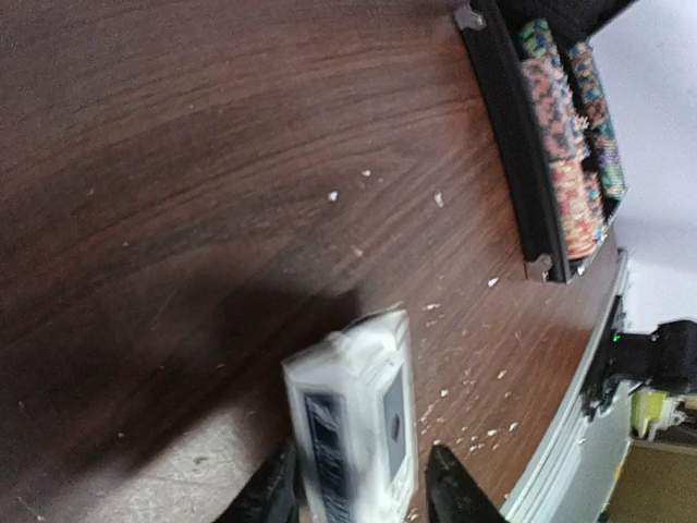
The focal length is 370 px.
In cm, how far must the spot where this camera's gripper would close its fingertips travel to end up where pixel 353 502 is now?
1.6

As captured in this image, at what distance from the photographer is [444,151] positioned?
0.19 metres

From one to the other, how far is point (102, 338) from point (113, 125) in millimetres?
66

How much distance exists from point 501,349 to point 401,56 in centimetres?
18.9

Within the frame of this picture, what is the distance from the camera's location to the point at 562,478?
32.7cm

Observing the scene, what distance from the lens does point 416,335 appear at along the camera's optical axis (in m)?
0.17

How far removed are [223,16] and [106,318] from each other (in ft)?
0.38

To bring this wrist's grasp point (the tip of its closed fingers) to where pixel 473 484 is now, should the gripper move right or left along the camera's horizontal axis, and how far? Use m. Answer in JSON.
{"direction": "right", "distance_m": 0.024}

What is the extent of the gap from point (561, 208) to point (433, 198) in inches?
4.17

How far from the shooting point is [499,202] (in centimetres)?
22.5

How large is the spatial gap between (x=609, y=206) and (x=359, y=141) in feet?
1.05

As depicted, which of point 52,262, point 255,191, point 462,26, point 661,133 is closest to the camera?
point 52,262

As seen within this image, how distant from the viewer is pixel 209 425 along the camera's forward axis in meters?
0.11

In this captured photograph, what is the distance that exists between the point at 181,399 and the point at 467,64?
9.68 inches

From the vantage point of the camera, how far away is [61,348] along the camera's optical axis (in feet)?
0.27

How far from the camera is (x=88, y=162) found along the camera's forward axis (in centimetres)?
8.8

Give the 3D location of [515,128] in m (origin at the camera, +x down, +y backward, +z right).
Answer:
(-0.093, -0.211, 0.102)

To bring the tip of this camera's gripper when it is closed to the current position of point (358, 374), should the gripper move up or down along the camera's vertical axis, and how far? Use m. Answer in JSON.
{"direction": "up", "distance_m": 0.025}

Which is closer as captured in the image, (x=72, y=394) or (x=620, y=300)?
(x=72, y=394)

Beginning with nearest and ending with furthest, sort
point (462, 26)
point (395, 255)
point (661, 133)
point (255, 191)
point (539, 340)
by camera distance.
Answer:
point (255, 191)
point (395, 255)
point (462, 26)
point (539, 340)
point (661, 133)

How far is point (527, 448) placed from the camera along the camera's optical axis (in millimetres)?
263

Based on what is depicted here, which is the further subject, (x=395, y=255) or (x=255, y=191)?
(x=395, y=255)

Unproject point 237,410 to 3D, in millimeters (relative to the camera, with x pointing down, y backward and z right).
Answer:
(49, -118, -42)

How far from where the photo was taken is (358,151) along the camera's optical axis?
0.15 meters

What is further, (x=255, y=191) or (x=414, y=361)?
(x=414, y=361)

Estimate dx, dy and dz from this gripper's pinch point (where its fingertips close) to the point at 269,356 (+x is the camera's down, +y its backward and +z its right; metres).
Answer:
(-0.023, -0.034, -0.033)

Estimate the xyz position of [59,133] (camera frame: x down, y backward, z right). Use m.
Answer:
(-0.042, -0.081, -0.091)
